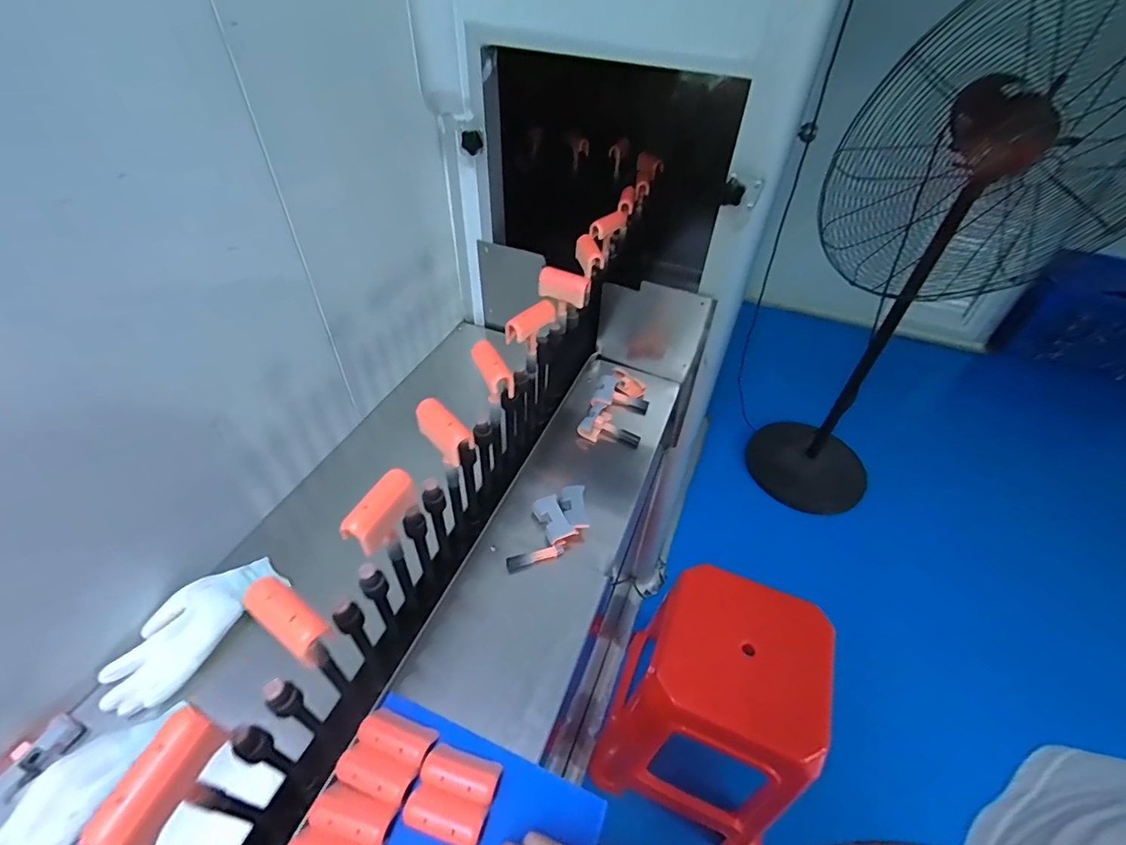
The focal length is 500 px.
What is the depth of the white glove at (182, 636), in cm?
61.9
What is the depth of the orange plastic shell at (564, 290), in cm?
77.7
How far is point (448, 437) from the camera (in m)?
0.538
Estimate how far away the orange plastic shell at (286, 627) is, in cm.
39.6
